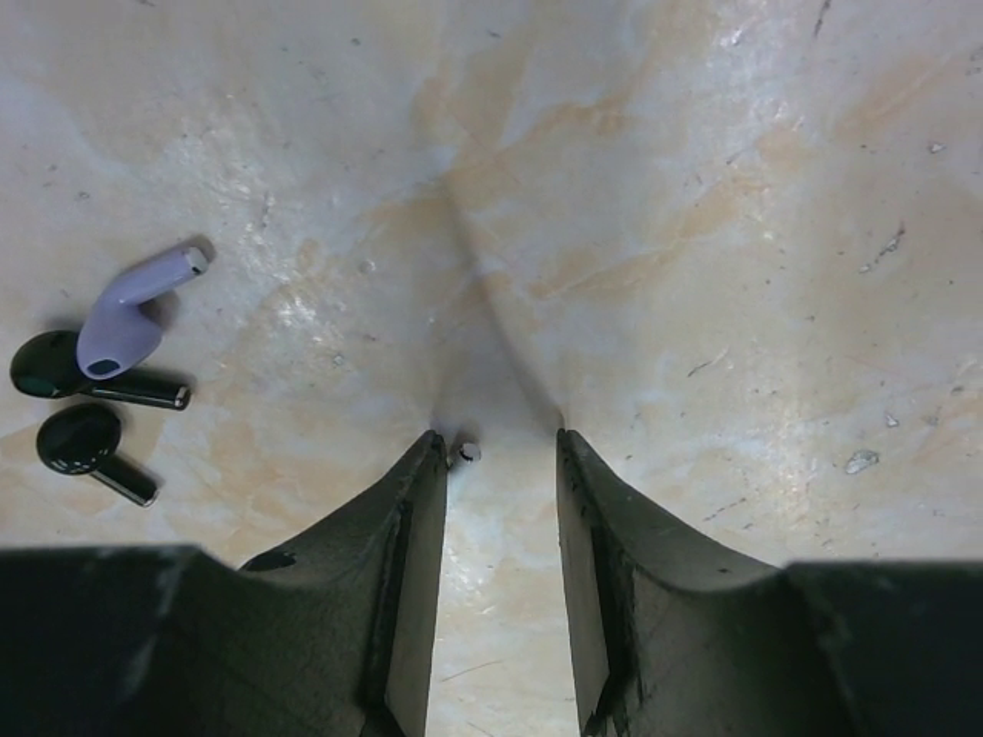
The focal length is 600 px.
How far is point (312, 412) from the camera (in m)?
0.144
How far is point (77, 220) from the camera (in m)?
0.114
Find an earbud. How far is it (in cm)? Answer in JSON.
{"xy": [117, 337], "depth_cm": 11.6}
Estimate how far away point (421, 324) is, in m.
0.132
